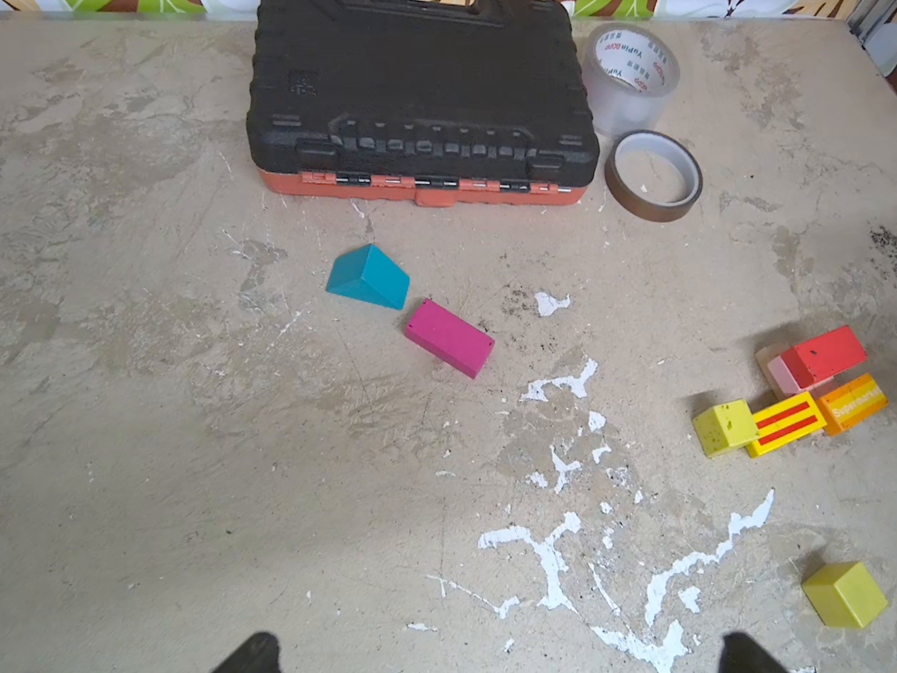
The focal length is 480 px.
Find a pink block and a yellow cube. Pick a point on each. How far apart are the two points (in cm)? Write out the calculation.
Pink block: at (438, 328), depth ~ 34.8 cm
Yellow cube: at (848, 599), depth ~ 32.0 cm
Gap in the image plane ~ 32.4 cm
Depth gap = 34.8 - 32.0 = 2.8 cm
Distance = sqrt(gap in the image plane**2 + depth gap**2) = sqrt(32.4**2 + 2.8**2) = 32.5 cm
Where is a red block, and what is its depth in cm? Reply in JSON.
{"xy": [819, 358], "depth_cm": 36.4}
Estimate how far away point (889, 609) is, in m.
0.351
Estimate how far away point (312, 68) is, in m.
0.359
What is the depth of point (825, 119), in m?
0.556
